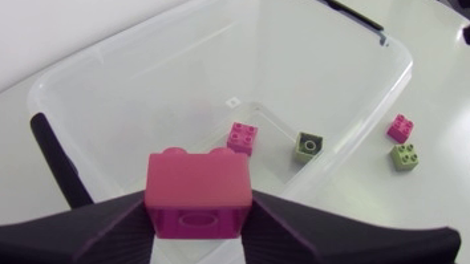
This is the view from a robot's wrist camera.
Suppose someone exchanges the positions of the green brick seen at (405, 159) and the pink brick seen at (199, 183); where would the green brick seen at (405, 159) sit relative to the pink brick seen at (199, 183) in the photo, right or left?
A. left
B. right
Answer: A
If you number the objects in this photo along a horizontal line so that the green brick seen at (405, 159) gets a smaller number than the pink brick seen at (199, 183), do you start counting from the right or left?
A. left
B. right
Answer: B
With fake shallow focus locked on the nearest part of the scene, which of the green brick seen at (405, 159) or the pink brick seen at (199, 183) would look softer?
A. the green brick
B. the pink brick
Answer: A
